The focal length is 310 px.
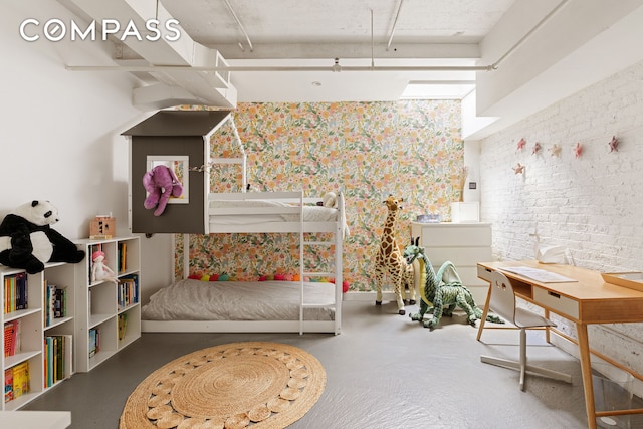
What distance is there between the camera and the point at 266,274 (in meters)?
4.86

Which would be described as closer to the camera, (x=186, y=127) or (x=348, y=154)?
(x=186, y=127)

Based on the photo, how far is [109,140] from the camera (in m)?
3.47

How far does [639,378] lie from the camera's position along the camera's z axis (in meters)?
2.32

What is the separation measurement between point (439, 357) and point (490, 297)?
29.4 inches

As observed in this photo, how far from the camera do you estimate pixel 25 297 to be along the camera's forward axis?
2.34m

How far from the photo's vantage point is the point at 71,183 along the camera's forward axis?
2.98 m

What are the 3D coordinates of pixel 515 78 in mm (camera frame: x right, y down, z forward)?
(1876, -1309, 3039)

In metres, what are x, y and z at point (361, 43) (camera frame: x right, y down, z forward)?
(0.45, -1.94, 3.58)

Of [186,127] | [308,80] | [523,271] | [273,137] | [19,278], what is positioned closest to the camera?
[19,278]

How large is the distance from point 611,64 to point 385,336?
10.3 ft

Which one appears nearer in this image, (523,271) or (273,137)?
(523,271)

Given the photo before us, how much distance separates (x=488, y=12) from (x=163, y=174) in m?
3.66

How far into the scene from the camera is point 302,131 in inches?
193

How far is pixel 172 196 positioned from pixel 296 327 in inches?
78.5

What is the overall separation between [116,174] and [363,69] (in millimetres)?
2953

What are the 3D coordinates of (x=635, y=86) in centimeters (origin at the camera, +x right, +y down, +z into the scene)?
(247, -100, 248)

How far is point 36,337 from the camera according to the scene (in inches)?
93.3

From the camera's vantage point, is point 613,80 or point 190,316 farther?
point 190,316

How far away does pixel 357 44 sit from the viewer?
3584mm

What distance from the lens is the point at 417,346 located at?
10.6 ft

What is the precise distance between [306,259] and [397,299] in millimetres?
1453

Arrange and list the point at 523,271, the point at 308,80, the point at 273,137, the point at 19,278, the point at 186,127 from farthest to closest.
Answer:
the point at 273,137 > the point at 308,80 > the point at 186,127 > the point at 523,271 > the point at 19,278
